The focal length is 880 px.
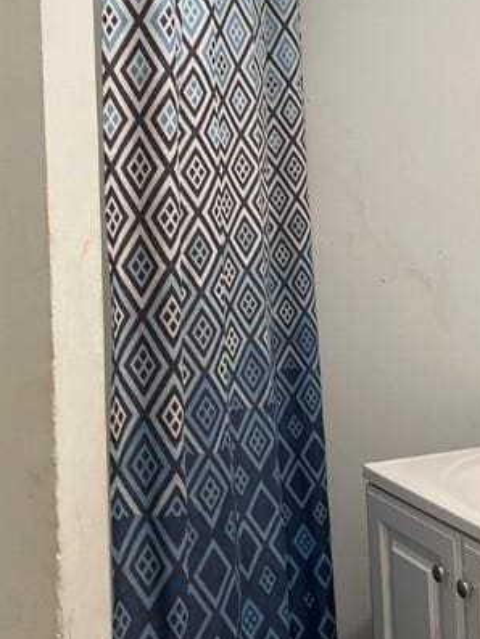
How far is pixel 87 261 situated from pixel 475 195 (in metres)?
1.37

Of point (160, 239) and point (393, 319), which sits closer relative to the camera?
point (160, 239)

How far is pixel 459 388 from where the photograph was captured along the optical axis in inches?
81.8

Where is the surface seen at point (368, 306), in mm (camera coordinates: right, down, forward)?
(302, -33, 2099)

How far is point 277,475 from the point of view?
66.1 inches

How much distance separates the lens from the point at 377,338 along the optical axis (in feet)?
6.90

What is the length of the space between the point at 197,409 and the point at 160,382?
0.37 feet

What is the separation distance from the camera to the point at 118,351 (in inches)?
47.1

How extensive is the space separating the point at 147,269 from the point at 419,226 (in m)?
1.01

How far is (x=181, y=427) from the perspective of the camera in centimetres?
123

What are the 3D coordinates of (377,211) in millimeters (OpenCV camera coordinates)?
(323, -254, 2062)

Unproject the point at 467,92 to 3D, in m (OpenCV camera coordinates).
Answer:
(0.52, -0.52, 1.98)

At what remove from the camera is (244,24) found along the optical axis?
157 cm

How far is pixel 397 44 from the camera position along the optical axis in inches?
78.4

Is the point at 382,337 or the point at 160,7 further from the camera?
the point at 382,337

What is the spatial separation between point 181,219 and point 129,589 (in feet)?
1.64

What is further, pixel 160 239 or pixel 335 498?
pixel 335 498

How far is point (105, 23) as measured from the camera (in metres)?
1.13

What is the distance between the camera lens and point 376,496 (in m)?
1.77

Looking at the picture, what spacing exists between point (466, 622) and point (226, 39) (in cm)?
106

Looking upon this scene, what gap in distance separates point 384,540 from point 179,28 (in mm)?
1052
